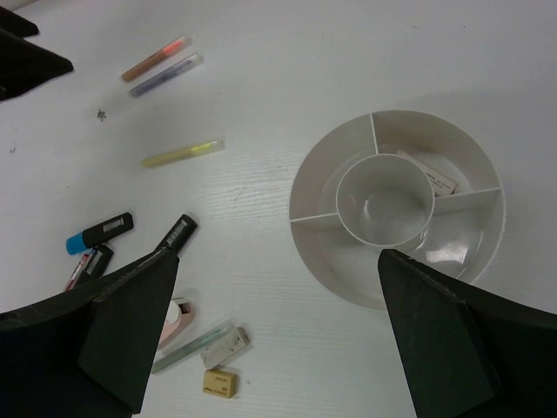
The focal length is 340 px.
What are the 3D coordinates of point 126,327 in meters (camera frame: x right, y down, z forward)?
(-0.045, 0.037, 0.104)

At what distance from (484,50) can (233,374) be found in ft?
1.335

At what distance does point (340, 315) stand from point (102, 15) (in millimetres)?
578

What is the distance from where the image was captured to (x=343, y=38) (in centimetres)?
38.2

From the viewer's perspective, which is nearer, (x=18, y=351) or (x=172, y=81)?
(x=18, y=351)

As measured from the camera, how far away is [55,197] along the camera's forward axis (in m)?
0.511

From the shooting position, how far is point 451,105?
0.326m

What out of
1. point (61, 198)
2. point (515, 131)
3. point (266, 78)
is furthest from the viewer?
point (61, 198)

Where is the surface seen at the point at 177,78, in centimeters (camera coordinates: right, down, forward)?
(-13.2, -17.4, 46.2)

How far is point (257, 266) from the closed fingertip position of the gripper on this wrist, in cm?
22.8

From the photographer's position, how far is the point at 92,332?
0.279ft

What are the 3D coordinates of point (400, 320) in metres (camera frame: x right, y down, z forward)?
(0.045, 0.041, 0.122)

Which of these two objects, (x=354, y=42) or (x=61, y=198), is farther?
(x=61, y=198)

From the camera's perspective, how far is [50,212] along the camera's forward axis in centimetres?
50.9

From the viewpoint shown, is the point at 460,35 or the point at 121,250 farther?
the point at 121,250

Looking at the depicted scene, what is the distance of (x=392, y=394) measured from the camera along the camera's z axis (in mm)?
303

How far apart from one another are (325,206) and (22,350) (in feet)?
0.877

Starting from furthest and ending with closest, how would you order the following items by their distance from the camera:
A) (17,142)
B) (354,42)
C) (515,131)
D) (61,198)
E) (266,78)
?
(17,142) > (61,198) > (266,78) > (354,42) > (515,131)

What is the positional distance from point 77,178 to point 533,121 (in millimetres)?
556

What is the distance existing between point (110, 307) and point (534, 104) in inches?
14.35

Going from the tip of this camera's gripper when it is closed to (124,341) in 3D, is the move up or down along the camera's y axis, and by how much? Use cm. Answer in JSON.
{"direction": "down", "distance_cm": 1.9}

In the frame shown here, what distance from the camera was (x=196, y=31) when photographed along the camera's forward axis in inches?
18.29

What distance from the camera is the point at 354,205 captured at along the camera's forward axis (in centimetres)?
28.8

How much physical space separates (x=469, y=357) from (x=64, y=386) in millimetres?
91

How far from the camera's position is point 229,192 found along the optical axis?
1.316 ft

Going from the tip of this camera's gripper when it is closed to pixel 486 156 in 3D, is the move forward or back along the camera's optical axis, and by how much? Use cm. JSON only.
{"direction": "forward", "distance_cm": 7.7}

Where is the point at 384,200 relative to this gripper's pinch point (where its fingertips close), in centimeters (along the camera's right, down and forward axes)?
(9.9, -2.7, 16.4)
